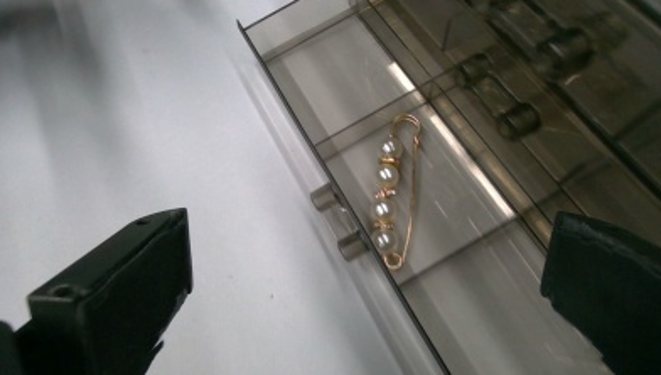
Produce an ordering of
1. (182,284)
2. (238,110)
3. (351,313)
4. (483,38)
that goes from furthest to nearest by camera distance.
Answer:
(238,110) → (351,313) → (483,38) → (182,284)

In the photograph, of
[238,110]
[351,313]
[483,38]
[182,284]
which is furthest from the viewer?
[238,110]

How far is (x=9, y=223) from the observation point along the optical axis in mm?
196

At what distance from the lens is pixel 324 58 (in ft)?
0.688

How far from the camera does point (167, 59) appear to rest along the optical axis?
226 mm

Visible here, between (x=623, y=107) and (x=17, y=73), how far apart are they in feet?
1.046

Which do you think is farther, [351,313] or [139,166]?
[139,166]

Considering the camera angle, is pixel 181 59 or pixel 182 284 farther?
pixel 181 59

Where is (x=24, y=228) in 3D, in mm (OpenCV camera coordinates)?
(-164, 22, 194)

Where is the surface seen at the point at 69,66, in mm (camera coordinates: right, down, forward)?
(-168, -78, 234)

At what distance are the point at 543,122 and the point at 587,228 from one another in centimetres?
5.7

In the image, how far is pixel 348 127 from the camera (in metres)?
0.191

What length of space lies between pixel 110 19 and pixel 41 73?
56mm

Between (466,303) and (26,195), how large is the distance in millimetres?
236

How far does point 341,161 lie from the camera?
185 millimetres

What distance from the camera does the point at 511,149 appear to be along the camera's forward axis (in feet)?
0.482

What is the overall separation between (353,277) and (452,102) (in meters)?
0.097

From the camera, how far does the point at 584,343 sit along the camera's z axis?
0.466 ft

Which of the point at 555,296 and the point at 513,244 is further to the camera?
the point at 513,244

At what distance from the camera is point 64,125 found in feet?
0.711

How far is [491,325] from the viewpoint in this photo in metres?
0.149

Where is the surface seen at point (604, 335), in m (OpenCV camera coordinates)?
(0.055, 0.030, 0.073)

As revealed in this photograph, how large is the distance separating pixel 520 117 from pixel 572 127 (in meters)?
0.016
